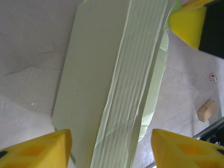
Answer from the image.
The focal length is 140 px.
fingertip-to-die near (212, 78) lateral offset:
26.5 cm to the right
